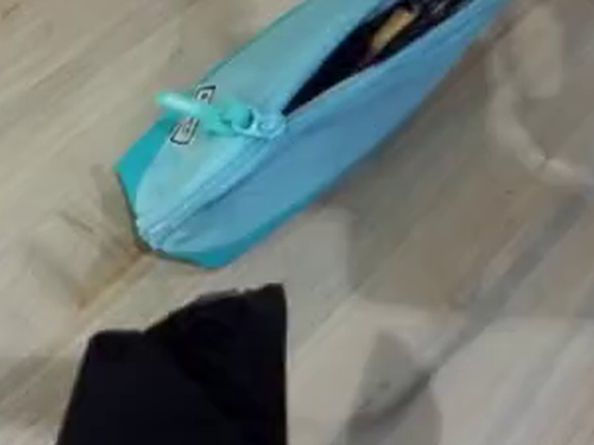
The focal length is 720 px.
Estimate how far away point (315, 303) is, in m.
0.392
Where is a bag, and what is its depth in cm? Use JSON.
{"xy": [297, 105], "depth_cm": 32.1}
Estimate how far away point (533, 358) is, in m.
0.419
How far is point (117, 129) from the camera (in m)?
0.385
